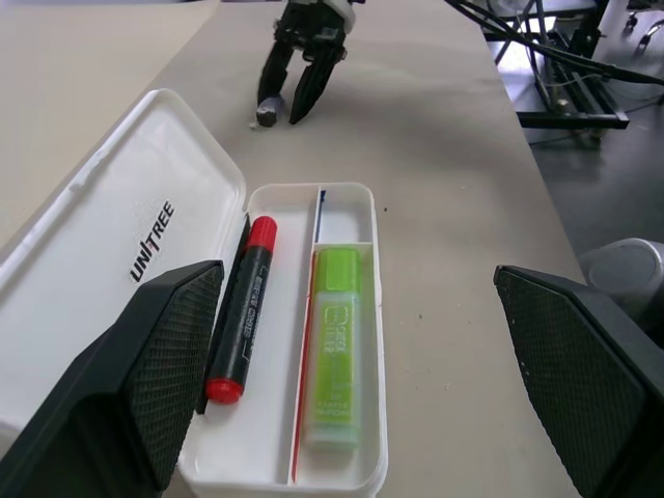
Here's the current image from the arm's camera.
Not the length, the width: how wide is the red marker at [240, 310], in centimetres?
1.5
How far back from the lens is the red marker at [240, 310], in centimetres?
20.1
